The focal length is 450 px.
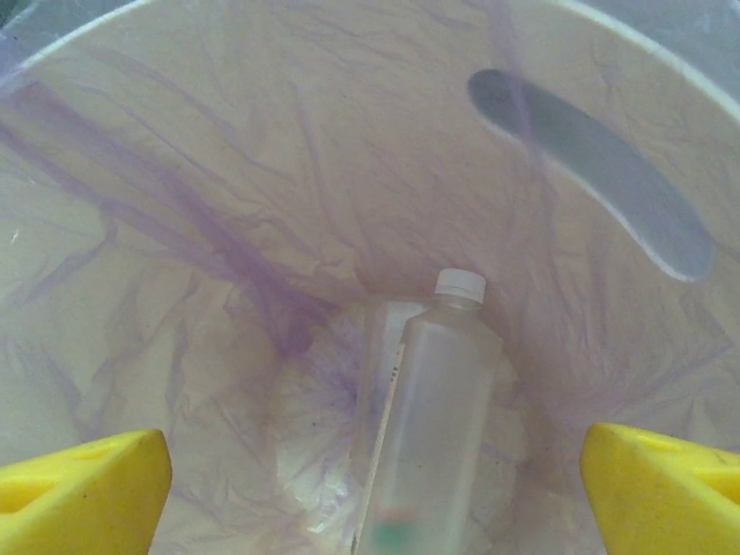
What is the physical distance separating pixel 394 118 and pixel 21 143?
0.13 metres

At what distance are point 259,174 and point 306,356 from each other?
0.21 metres

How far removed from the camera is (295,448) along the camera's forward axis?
368 millimetres

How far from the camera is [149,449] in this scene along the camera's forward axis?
86 mm

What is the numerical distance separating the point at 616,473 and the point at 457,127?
0.413 ft

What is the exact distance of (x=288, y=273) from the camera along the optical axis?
11.59 inches

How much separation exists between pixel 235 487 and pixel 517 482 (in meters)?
0.21

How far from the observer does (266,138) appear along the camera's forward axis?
190mm

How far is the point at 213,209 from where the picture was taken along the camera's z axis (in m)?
0.21

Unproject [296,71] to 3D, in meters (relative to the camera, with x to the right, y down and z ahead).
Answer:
(-0.026, -0.073, 0.159)

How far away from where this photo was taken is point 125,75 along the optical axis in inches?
5.84

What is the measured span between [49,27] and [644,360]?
0.719 ft

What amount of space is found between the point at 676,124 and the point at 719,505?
0.08m

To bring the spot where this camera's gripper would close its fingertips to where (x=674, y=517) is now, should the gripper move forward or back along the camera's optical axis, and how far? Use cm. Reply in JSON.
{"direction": "back", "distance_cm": 2.6}

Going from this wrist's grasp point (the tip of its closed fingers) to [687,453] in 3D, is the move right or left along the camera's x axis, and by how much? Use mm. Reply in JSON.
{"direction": "right", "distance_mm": 52}

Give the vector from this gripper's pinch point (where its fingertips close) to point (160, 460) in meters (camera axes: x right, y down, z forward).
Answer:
(-0.044, 0.002, -0.003)

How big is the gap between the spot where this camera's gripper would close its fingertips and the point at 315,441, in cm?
29.8

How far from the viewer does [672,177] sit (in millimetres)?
113

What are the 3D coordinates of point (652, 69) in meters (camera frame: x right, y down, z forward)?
(0.063, -0.047, 0.100)

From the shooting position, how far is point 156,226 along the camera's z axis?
0.20m

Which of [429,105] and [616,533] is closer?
[616,533]

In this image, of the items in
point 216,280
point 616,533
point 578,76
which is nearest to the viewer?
point 616,533

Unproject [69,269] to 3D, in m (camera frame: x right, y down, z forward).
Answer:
(-0.119, -0.003, 0.176)

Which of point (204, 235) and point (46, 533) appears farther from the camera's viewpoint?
point (204, 235)

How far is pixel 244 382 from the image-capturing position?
0.32m

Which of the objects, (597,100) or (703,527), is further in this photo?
(597,100)

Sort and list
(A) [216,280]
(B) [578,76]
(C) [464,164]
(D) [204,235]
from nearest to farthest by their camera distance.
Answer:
(B) [578,76] → (C) [464,164] → (D) [204,235] → (A) [216,280]
